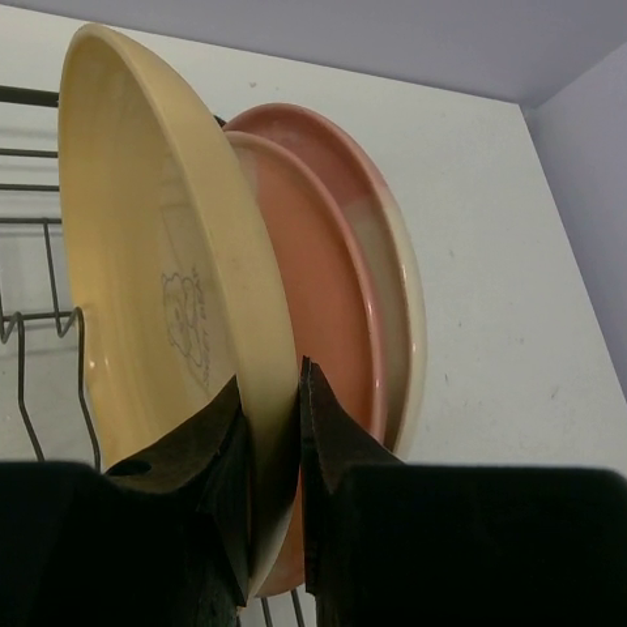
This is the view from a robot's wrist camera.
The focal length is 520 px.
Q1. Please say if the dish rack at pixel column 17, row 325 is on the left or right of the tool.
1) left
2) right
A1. 1)

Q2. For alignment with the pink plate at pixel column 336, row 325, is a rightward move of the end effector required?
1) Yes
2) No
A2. 1)

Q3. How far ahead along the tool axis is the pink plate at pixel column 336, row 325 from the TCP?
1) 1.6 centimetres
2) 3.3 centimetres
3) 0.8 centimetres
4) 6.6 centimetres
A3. 2)

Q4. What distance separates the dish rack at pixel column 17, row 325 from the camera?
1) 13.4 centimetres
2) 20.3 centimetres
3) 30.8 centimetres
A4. 3)

